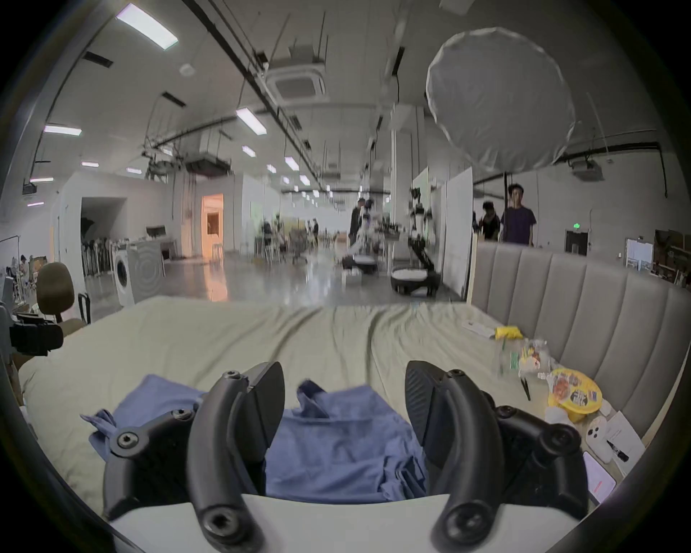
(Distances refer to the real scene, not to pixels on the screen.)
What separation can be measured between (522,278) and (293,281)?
3.529 meters

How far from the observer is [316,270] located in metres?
4.651

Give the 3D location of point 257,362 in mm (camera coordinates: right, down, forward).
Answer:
(-250, 243, 513)

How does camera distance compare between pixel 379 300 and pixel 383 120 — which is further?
pixel 383 120

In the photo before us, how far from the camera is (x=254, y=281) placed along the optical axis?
3.667 m

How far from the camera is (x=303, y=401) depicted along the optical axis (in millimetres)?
342

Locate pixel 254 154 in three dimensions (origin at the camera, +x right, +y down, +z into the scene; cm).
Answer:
(-346.2, -462.7, 632.7)

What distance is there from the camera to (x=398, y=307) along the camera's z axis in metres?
0.982

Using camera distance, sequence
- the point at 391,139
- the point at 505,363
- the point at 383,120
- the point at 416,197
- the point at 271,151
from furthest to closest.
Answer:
1. the point at 271,151
2. the point at 391,139
3. the point at 383,120
4. the point at 416,197
5. the point at 505,363

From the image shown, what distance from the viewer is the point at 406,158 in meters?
5.379

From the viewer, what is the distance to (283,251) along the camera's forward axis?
5.871 m

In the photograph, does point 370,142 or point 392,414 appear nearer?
point 392,414

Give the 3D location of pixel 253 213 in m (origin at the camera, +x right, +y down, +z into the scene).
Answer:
(-3.388, -2.325, 6.816)

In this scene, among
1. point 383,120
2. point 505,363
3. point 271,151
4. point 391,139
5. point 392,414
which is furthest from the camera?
point 271,151

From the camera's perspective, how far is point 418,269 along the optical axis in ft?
9.261

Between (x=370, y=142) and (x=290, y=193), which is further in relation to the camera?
(x=290, y=193)

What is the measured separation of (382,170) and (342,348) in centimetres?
750.1

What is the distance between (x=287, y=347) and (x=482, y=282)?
37.19 inches

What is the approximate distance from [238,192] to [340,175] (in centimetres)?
387.7

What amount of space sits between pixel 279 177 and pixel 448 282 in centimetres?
712.2

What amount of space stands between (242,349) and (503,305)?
1.040 m

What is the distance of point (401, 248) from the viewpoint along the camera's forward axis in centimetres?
487.0

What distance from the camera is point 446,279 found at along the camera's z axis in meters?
3.095
